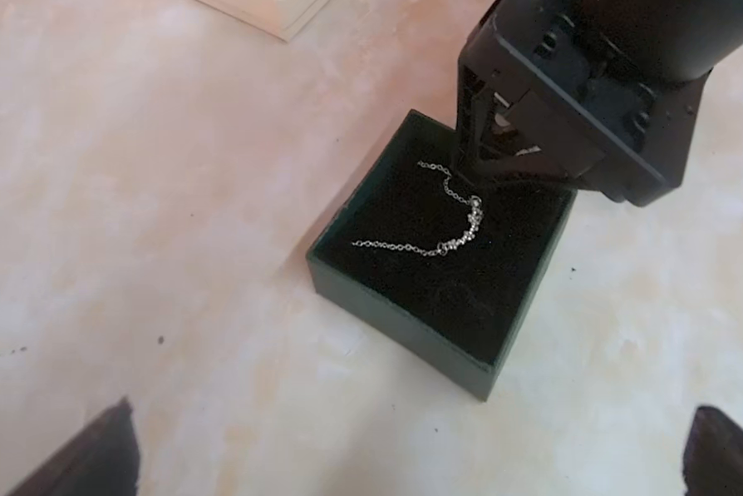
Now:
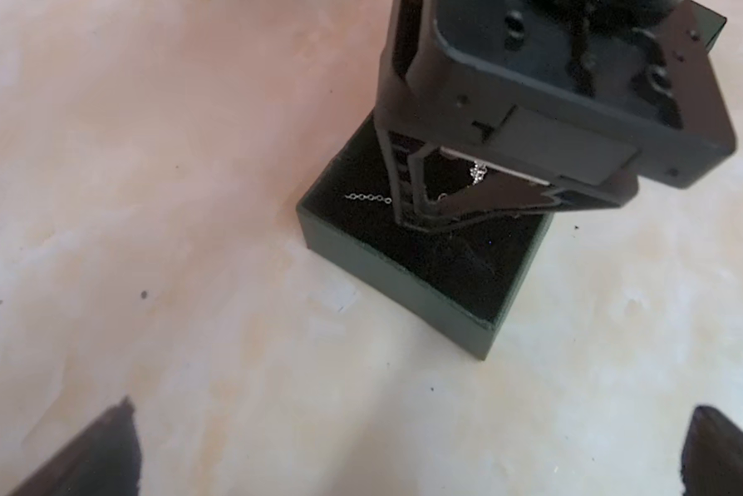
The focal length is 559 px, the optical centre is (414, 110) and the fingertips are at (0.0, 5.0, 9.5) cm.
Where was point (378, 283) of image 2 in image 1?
[384, 327]
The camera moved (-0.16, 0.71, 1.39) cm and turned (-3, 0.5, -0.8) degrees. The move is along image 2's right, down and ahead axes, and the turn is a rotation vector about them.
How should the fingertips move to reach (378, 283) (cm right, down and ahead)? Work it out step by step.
Same point in image 1: (384, 327)
Lens distortion: small, but non-square pixels can throw off triangulation
Depth by eye ≈ 20.8 cm
Right of the camera ≈ -1.3 cm
Down from the camera ≈ 6.0 cm
From the fingertips = (right, down, depth) - fingertips = (-1.3, 6.0, 20.8) - (0.0, 5.0, 9.5) = (-1.3, 1.0, 11.3) cm
Between the fingers? no
